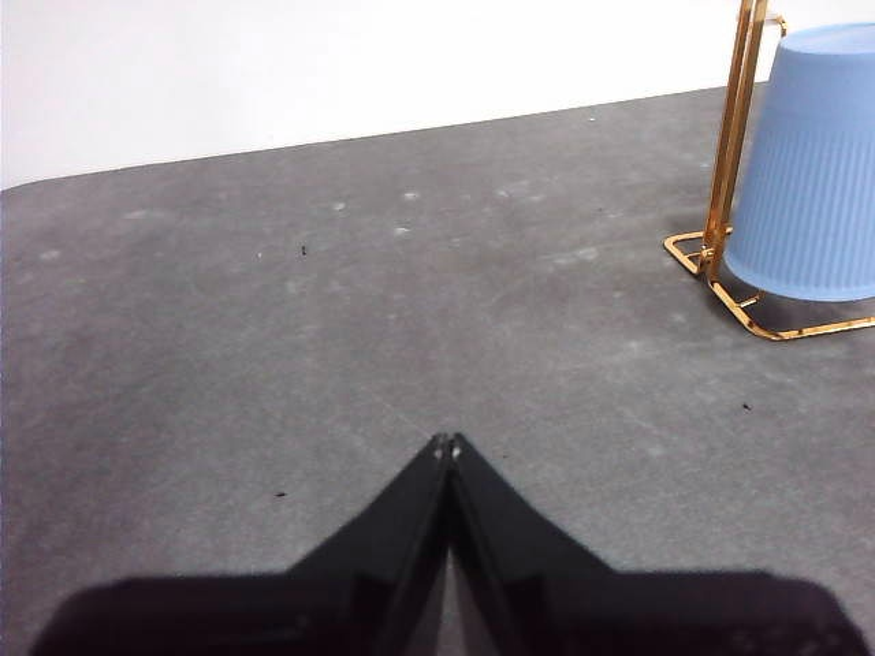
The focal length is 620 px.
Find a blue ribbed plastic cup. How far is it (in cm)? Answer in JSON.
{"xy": [800, 242], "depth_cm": 28.4}
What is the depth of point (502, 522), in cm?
9.1
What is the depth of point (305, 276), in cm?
43.5
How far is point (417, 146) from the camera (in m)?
0.651
